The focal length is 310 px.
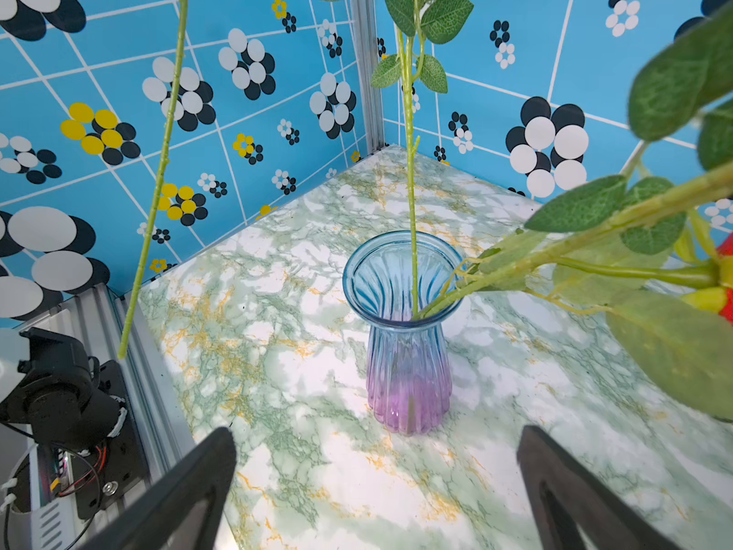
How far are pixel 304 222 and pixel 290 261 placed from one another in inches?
4.49

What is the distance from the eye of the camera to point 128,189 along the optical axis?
0.58 m

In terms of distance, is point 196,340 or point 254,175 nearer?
point 196,340

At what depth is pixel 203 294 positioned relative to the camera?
0.56 m

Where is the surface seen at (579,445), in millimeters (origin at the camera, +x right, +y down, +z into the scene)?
(243, 181, 351)

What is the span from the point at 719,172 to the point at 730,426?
1.506 ft

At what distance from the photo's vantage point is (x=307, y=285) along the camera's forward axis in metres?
0.55

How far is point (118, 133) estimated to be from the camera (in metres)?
0.53

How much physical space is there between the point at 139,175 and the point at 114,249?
148 millimetres

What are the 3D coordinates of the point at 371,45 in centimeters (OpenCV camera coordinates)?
(1.4, -52.2, 73.8)

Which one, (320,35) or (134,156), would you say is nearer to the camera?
(134,156)

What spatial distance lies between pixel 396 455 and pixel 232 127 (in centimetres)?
65.0

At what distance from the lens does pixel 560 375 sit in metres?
0.41

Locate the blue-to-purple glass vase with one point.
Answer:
(406,333)

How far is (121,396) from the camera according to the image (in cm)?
44.1

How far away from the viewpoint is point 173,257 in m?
0.69

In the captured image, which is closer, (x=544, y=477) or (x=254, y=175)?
(x=544, y=477)

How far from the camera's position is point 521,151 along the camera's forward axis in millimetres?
603
